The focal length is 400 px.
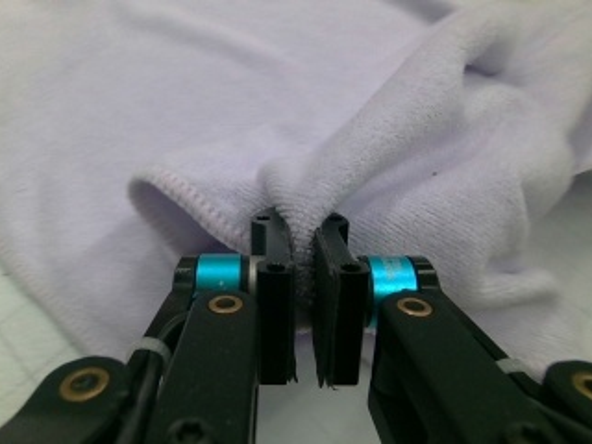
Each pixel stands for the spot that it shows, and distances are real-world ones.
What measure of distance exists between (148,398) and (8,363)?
11.3cm

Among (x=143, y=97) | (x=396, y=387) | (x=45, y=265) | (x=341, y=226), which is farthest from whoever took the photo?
(x=143, y=97)

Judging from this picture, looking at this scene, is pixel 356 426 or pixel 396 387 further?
pixel 356 426

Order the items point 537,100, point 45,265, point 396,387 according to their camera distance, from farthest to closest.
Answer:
point 537,100, point 45,265, point 396,387

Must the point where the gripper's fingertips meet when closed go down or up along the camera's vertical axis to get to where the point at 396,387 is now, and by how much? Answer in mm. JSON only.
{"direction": "down", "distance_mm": 22}

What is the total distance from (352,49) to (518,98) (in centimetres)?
12.1

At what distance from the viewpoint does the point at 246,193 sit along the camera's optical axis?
0.13 meters

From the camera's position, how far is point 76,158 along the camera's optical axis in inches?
7.12

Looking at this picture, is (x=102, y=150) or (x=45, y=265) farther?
(x=102, y=150)

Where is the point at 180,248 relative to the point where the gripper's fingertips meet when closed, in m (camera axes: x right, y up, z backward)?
(-0.042, -0.003, -0.034)

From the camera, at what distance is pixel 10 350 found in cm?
13.2

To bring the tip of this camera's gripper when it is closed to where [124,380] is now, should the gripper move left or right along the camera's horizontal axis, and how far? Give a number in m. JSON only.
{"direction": "left", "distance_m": 0.022}

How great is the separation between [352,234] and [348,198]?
0.01 meters

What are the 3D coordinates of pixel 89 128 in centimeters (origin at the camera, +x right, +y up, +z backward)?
(-10.3, 4.7, -19.2)

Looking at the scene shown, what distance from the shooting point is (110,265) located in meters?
0.16

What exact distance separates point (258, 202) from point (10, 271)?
4.16 inches

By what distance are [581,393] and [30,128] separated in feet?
0.73

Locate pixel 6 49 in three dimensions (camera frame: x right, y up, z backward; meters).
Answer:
(-0.164, 0.098, -0.211)

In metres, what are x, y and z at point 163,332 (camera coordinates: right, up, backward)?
(-0.024, -0.020, -0.069)

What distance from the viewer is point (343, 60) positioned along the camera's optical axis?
25.8 cm

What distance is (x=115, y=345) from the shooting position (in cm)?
14.1

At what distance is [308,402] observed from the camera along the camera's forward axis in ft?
0.48

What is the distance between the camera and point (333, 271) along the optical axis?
81mm

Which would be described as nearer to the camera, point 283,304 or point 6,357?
point 283,304

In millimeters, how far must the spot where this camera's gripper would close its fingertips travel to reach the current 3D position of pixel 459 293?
58

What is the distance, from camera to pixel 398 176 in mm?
139
